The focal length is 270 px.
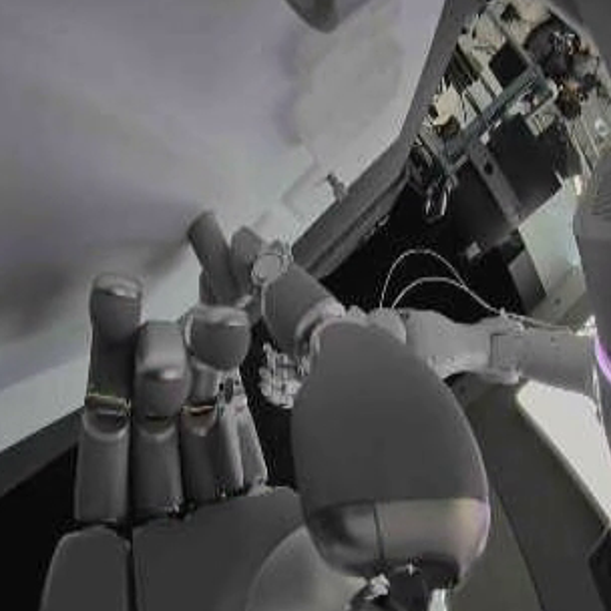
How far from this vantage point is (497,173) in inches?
38.68

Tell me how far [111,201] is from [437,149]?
1.120 m

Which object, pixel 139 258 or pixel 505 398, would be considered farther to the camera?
pixel 505 398

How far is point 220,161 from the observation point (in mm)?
113

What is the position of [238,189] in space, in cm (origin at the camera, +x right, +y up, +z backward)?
(-3.8, 5.4, -14.9)

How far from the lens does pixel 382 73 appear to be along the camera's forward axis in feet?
0.421

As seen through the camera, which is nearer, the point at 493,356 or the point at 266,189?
the point at 266,189

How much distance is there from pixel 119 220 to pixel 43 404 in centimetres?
14.7

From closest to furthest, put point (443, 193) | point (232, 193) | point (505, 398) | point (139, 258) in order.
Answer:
point (139, 258), point (232, 193), point (443, 193), point (505, 398)

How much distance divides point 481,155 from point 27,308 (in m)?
1.365

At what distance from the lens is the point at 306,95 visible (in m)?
0.123

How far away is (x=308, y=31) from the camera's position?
9.2 centimetres

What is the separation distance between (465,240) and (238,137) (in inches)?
50.06

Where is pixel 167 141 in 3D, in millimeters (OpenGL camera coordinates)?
(-44, 44, -76)

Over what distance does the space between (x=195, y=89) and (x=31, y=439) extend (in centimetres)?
28.3

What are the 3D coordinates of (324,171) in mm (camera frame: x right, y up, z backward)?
(18, 91, -224)

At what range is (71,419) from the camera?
0.675 feet

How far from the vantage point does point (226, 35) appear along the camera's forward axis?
0.223ft

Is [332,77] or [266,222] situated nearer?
[332,77]

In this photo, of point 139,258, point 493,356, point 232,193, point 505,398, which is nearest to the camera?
point 139,258

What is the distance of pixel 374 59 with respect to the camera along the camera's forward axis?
0.115m

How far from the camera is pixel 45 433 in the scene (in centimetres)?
17.4
